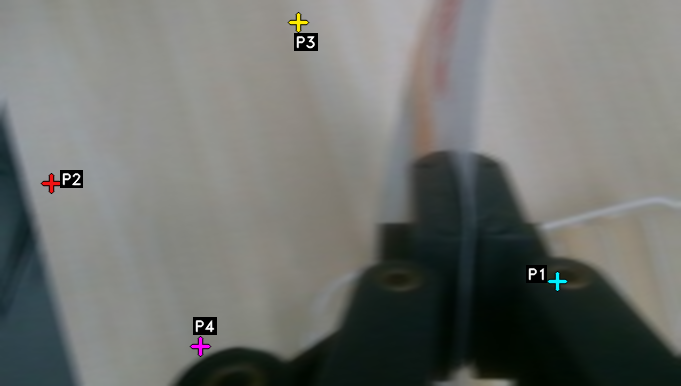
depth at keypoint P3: 13.9 inches
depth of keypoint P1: 2.8 inches
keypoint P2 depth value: 13.8 inches
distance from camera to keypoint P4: 13.4 inches
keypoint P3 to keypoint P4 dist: 8.6 inches
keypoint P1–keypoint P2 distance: 13.8 inches
